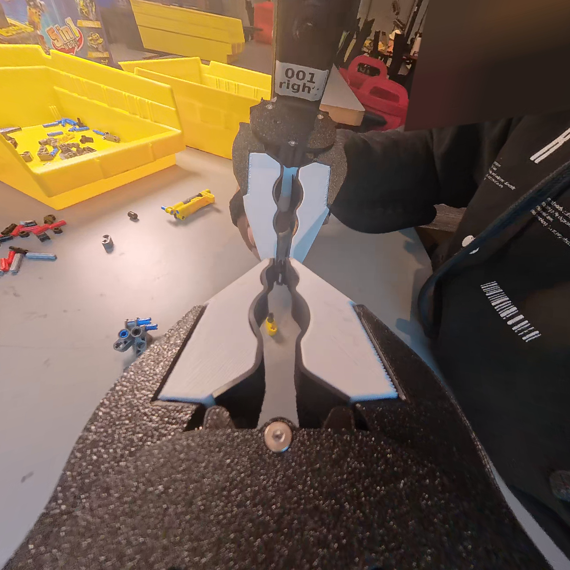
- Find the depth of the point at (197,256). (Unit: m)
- That's 0.263 metres.
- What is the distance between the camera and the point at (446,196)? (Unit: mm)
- Estimated at 332 millimetres.
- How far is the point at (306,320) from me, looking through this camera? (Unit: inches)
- The point at (306,320) sits about 3.8 inches away.
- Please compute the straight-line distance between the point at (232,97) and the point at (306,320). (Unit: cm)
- About 40.2 centimetres, straight-line.
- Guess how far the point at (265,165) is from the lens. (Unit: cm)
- It's roughly 18.2 centimetres from the lens.
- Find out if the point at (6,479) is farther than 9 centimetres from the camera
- Yes
